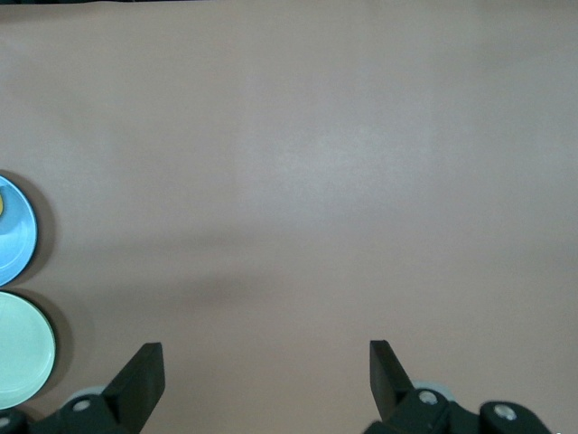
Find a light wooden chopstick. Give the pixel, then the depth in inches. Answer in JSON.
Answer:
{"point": null, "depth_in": null}
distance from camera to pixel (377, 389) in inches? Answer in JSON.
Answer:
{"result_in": 5.4}
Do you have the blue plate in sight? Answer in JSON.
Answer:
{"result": true}
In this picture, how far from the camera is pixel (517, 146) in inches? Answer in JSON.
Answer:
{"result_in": 24.0}
